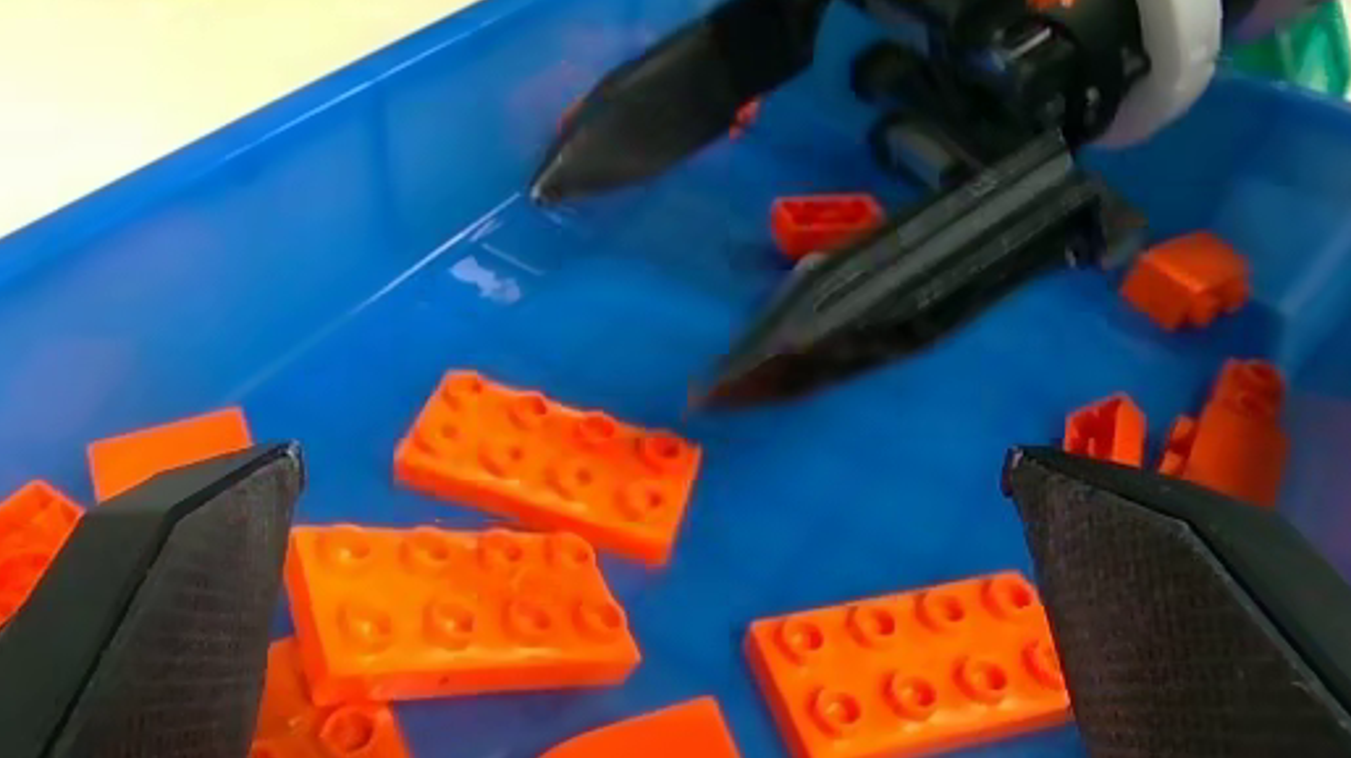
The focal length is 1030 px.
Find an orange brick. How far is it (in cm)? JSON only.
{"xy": [528, 460], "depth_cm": 21.5}
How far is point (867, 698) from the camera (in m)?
0.18
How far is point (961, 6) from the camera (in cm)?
17.1
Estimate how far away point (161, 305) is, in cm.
20.6
